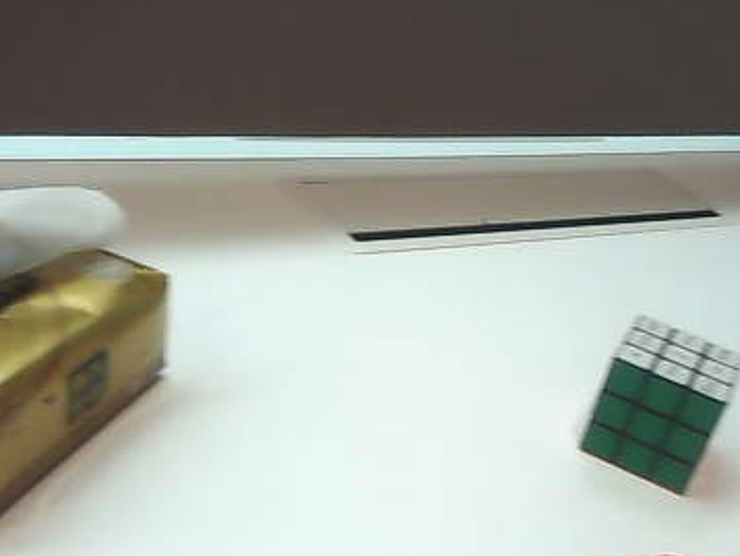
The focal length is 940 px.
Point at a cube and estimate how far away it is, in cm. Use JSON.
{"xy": [670, 381], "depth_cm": 44.2}
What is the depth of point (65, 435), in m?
0.380
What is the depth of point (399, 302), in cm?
56.8
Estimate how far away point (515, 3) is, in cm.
73.5
